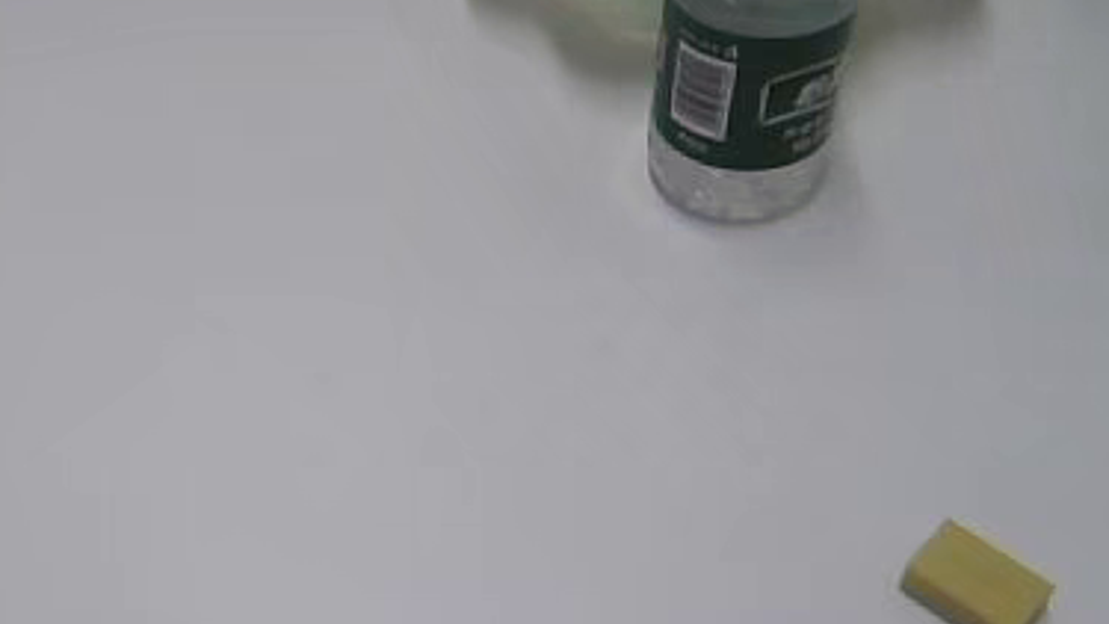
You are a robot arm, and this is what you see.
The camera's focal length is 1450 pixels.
Q1. Does the eraser seen at [959, 575] measure less than 4.8cm in width? True or false?
A1. true

Q2. Which horizontal direction should the eraser seen at [959, 575] be moved so that it is in the centre of the image, not off to one side?
A2. left

